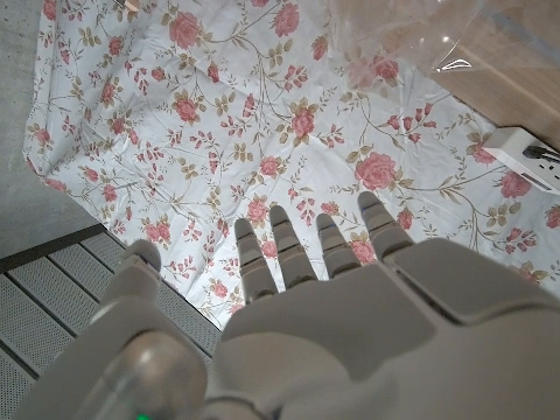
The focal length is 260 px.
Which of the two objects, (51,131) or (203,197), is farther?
(51,131)

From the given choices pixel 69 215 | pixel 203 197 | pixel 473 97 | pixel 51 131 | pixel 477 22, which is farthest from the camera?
pixel 69 215

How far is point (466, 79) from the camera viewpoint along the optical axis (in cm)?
47.7

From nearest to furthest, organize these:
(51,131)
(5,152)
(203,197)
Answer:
1. (203,197)
2. (51,131)
3. (5,152)

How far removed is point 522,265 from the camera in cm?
59.0

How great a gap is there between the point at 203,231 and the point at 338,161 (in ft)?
1.470

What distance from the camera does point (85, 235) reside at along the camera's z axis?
1.662 metres

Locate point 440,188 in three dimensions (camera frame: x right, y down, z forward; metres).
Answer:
(0.353, -0.043, 0.601)

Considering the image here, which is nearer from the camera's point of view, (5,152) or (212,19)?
(212,19)

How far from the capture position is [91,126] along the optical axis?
81.5 centimetres

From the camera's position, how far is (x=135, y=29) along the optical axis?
0.715 metres

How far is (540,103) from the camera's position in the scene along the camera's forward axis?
0.398 meters

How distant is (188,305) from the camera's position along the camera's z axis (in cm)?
168.3

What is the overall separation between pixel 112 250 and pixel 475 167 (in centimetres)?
196.0

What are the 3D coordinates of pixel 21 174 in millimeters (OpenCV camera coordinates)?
(-1170, -148, 1103)

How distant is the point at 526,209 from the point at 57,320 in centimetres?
179.9

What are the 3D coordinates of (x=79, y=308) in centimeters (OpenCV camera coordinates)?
(-107.0, 48.4, 130.6)

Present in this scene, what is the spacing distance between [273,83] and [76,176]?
0.766 metres

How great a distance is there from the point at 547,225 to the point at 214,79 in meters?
0.818

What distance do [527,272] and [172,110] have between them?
930mm

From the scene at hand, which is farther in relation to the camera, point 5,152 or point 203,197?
point 5,152

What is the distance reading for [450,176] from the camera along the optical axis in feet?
1.945

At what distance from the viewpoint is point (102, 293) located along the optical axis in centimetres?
144.4
